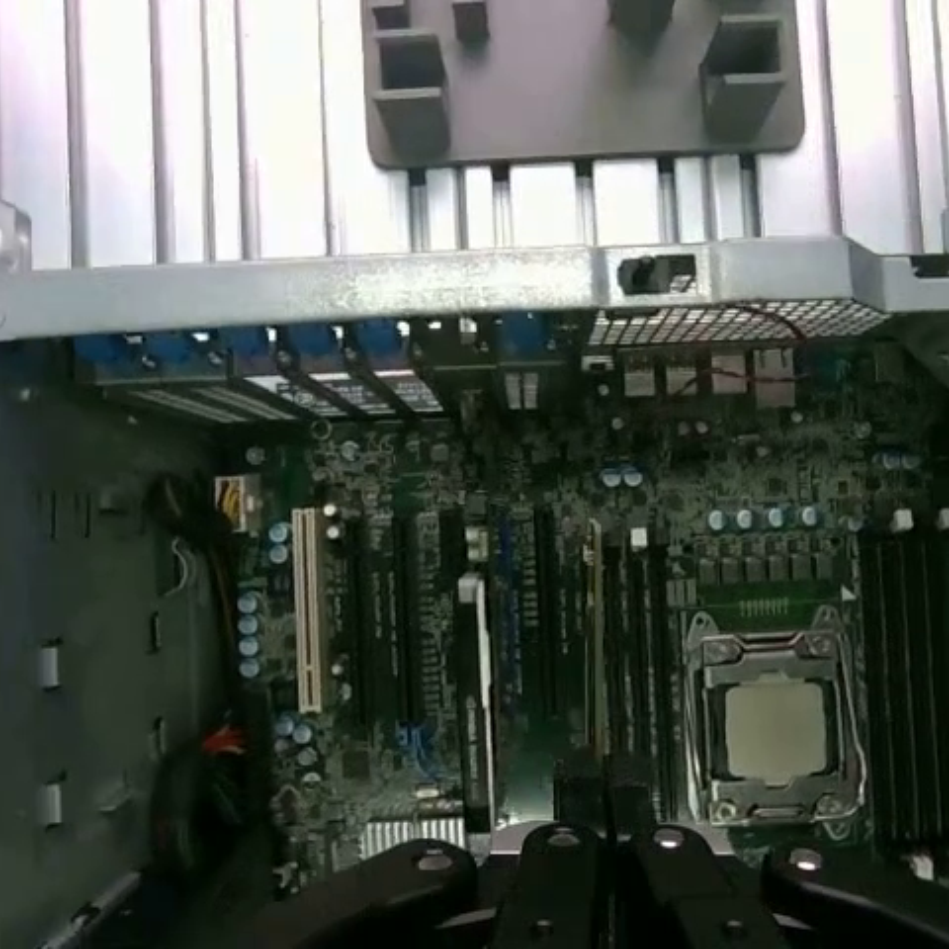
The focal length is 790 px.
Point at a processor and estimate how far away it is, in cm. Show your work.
Location: (776, 730)
Edge pixels: (776, 675), (776, 783)
Size in pixels = 783 - 675 = 108 px
Physical size ≈ 4.7 cm
Depth = focal length × physical size / size in pixels = 790 × 4.7 / 108 = 34.4 cm
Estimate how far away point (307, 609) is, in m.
0.328
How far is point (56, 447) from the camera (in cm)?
22.6
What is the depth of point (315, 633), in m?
0.327
